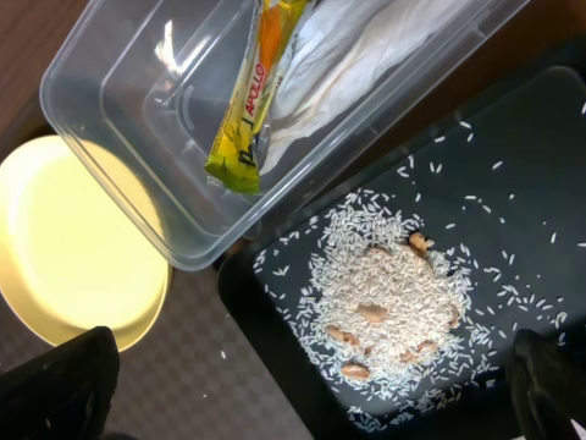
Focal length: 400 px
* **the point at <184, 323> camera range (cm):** 33.1
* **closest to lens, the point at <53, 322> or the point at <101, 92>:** point at <101, 92>
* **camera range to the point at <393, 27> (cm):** 23.0
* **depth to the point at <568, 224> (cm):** 23.4
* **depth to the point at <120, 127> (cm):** 24.5
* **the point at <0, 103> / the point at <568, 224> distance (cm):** 45.0
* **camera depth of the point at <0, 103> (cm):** 35.0
